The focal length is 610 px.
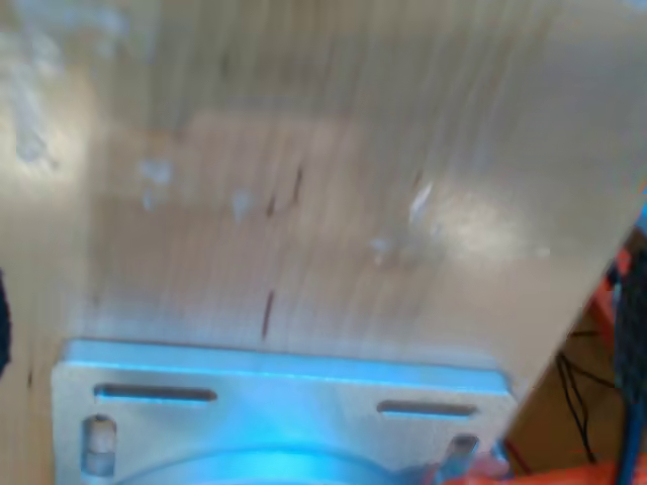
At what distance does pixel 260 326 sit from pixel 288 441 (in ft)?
0.14

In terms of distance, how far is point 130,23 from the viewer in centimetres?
13.0

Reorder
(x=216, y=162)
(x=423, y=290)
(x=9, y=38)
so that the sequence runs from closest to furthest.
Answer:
(x=9, y=38)
(x=216, y=162)
(x=423, y=290)

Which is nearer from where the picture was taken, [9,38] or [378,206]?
[9,38]

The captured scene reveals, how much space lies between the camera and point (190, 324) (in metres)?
0.18

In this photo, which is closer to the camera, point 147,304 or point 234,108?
point 234,108

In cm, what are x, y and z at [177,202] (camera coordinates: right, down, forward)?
(-3.8, -0.9, 15.4)

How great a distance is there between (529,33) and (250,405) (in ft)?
0.41

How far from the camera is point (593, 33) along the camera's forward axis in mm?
143

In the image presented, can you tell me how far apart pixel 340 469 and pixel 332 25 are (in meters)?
0.14

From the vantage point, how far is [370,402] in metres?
0.19

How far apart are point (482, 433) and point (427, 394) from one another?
0.03m

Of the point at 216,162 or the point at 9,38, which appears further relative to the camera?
the point at 216,162

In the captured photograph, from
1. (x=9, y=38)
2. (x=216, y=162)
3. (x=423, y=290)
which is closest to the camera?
(x=9, y=38)

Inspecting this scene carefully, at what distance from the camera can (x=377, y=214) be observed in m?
0.16

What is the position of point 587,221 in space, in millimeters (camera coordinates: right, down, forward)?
(72, -5, 173)

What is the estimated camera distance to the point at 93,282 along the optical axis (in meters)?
0.16

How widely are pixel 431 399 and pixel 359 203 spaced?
7.1 centimetres

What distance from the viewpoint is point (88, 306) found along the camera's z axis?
0.17m

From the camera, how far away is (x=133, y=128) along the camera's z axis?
0.468 ft

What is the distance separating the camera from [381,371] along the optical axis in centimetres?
19.0

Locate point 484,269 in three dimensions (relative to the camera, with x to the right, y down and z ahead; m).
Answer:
(0.044, 0.008, 0.178)

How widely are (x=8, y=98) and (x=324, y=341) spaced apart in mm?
104
